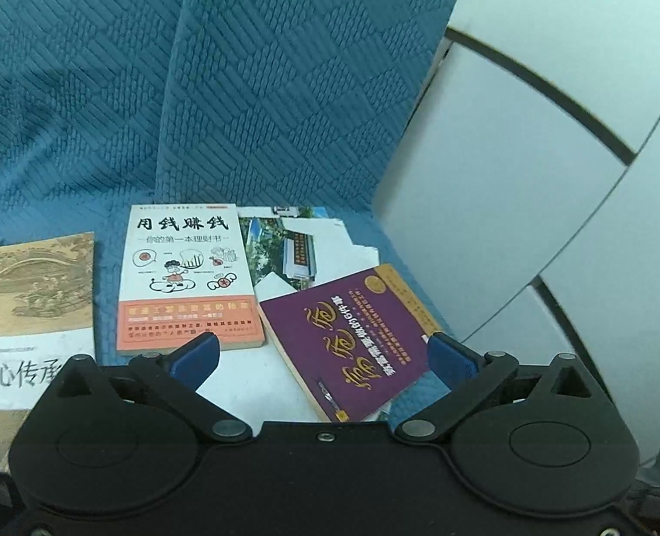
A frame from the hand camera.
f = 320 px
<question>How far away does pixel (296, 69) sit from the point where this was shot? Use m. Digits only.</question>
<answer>0.361</answer>
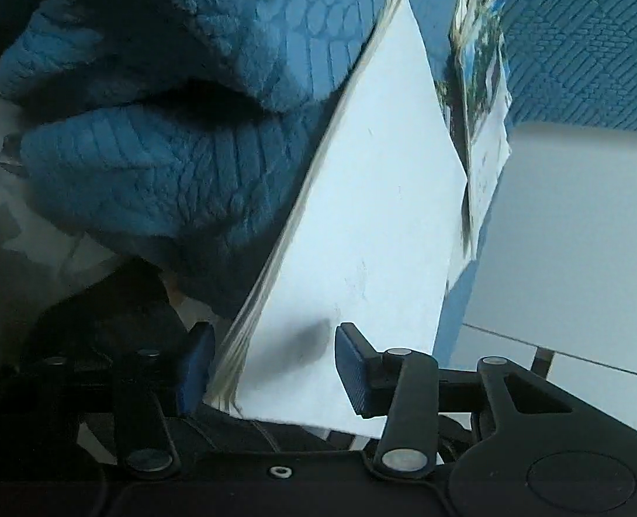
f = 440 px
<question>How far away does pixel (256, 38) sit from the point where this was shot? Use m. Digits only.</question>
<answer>0.122</answer>
